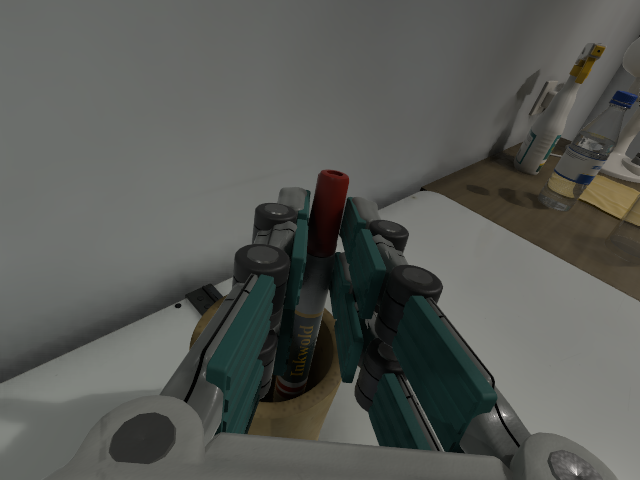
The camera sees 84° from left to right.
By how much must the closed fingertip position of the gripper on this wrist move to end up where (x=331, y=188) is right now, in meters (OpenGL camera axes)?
(0.004, 0.030, 0.004)

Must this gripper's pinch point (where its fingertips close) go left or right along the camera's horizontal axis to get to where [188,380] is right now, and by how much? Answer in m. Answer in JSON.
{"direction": "left", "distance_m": 0.023}

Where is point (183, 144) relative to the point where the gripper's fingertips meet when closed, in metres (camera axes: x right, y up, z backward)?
(-0.106, 0.083, -0.125)

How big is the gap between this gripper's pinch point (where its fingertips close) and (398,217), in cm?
41.6

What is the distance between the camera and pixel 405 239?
0.414ft

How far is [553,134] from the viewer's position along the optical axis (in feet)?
2.472

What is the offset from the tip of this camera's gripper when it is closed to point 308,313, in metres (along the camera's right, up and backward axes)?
(-0.006, -0.027, -0.022)

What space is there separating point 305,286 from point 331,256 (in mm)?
19

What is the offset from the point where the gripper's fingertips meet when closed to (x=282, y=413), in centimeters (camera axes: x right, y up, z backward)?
(-1.8, -7.2, -1.7)

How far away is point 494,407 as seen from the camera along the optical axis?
6.8cm

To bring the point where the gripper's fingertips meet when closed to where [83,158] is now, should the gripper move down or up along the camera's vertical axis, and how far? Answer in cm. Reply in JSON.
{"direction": "up", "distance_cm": 6.2}

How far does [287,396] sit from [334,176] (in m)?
0.126

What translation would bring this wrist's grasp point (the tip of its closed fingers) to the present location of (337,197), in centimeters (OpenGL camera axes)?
(0.7, 2.6, 0.2)

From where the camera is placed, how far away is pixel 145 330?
31.2 centimetres

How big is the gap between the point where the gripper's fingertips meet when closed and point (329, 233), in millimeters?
13

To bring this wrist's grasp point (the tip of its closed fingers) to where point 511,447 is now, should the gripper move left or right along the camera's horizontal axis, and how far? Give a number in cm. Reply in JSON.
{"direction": "right", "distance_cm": 3.3}

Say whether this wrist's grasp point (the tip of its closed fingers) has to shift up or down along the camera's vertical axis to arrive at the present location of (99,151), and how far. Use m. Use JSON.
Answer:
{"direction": "up", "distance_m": 0.067}

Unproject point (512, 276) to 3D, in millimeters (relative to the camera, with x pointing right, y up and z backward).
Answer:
(259, -49, -476)

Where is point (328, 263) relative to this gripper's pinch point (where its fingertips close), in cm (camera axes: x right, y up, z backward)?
(0.3, -0.2, -1.2)
